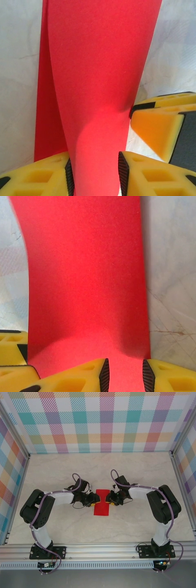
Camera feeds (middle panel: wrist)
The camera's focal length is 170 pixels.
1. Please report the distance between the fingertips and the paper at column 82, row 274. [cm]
About 5.5 cm from the paper at column 82, row 274.
